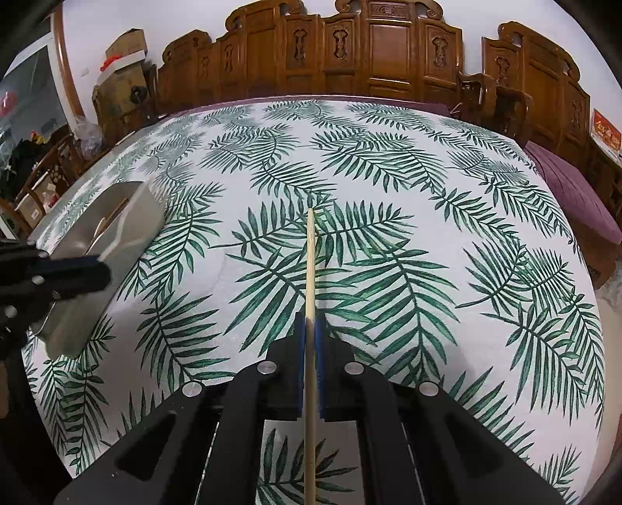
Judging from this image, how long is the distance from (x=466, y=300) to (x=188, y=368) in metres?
0.206

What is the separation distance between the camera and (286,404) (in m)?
0.067

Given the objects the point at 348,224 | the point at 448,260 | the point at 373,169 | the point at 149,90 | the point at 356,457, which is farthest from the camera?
the point at 149,90

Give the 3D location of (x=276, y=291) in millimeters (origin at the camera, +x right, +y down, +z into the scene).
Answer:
(-24, 22, 172)

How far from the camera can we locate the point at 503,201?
21.6 centimetres

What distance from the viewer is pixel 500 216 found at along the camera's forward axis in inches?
7.87

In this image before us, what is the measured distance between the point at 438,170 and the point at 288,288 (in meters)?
0.241

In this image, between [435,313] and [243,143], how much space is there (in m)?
0.378

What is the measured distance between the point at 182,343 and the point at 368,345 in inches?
5.10

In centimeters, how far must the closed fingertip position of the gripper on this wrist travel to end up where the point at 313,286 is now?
2.6

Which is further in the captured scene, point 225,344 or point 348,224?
point 348,224

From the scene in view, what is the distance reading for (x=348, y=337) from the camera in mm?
145

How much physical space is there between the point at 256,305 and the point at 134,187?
222mm

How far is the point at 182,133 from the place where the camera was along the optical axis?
0.496 m

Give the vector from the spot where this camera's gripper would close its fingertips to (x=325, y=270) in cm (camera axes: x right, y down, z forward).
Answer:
(1.1, -3.0, 5.1)

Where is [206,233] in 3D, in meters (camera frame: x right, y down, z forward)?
(-0.103, -0.028, 0.222)

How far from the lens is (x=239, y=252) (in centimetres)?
20.1

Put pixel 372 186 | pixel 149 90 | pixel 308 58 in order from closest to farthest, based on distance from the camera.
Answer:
pixel 372 186, pixel 308 58, pixel 149 90

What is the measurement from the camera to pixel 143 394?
0.124 m

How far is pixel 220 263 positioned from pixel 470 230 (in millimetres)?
232

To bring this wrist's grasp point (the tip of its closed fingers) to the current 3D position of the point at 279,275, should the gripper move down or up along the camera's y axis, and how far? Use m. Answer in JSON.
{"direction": "up", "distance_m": 0.026}

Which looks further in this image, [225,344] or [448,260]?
[448,260]

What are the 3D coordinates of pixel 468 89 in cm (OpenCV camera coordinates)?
(55.7, -60.3, 53.1)

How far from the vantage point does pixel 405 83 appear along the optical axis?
819 millimetres

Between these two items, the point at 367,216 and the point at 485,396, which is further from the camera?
the point at 367,216

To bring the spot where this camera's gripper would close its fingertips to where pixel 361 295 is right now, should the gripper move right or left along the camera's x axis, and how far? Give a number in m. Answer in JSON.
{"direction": "right", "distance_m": 0.035}

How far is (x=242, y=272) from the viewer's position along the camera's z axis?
18.6 cm
